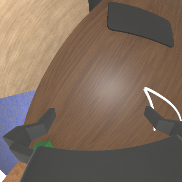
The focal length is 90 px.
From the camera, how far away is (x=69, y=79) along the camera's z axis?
146 mm

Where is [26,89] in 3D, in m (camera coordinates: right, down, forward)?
(-0.406, -0.008, 0.493)

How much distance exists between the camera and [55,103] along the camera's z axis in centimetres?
15.2

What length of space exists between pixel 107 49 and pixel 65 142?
0.18m

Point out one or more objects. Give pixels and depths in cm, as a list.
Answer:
- phone (139, 23): 11.9 cm

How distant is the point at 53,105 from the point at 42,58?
1.457 feet

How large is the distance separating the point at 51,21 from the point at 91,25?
0.34 m

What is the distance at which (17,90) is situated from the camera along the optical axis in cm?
39.9

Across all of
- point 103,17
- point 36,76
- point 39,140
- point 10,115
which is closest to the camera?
point 103,17

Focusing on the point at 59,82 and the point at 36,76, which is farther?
the point at 36,76

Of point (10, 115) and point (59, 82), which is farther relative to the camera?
point (10, 115)

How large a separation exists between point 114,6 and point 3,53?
362mm

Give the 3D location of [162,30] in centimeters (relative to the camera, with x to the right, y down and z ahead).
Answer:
(14.0, -11.8, 11.7)

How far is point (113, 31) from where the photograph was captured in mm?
132

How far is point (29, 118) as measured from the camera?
0.16 meters

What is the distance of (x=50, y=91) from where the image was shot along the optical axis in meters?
0.15

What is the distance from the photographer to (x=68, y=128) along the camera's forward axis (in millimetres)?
158

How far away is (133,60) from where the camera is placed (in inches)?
5.41
